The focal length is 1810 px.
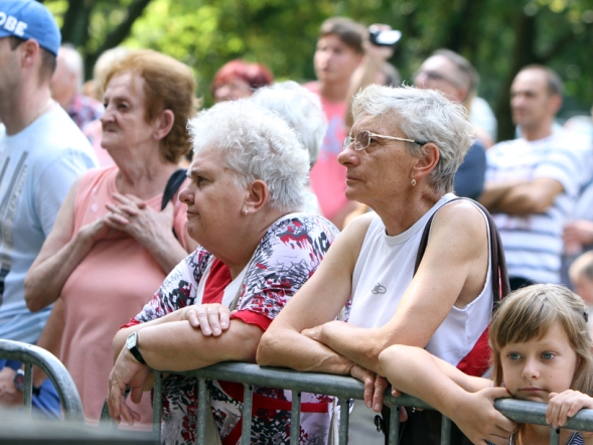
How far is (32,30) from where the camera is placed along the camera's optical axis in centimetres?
912

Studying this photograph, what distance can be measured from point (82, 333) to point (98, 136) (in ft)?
17.0

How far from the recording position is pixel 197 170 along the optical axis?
6581mm

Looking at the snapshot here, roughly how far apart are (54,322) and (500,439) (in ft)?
12.8

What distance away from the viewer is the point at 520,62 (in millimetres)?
32291

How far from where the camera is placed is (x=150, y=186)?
821 cm

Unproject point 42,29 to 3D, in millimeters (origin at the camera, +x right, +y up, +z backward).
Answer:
(-1293, 983, -9209)

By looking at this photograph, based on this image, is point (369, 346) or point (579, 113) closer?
point (369, 346)

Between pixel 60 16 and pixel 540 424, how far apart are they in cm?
3200

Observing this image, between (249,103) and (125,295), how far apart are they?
1.10m

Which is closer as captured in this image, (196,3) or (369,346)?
(369,346)

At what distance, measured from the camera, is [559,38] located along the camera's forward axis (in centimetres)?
3373

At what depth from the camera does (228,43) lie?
35593mm

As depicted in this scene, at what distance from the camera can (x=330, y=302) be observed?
6.12 meters

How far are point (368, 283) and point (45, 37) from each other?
3.79 m

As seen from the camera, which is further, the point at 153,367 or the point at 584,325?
the point at 153,367

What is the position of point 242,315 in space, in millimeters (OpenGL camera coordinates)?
(-182, -311, -6039)

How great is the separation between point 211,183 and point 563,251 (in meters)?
9.35

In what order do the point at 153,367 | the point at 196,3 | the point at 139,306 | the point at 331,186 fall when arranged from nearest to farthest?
the point at 153,367, the point at 139,306, the point at 331,186, the point at 196,3

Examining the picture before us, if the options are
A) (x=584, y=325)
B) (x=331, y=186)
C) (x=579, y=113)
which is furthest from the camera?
(x=579, y=113)

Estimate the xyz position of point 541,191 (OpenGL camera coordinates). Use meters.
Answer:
(1.59, 0.20, -11.71)

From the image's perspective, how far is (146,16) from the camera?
3775 cm

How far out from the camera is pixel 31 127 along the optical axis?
349 inches
